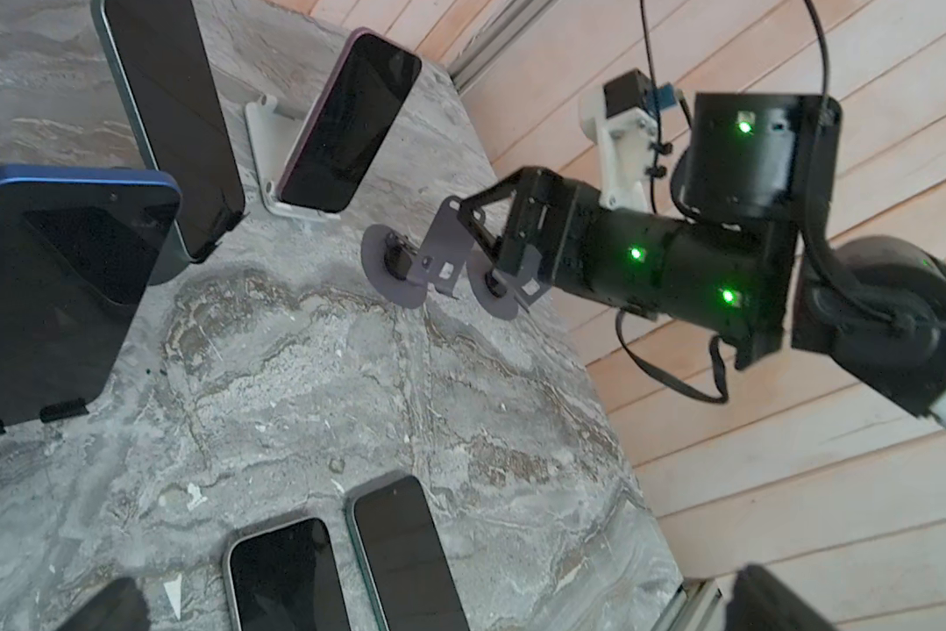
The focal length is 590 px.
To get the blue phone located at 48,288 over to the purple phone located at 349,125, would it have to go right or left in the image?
Right
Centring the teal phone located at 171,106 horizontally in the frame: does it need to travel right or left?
Right
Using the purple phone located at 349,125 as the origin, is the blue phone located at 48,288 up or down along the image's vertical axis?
Down
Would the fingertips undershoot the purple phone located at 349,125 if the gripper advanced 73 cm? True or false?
False
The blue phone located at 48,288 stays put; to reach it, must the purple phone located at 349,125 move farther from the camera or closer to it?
Closer
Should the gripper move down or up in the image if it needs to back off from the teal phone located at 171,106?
Down
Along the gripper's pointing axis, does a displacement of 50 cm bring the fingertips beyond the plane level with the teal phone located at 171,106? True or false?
True
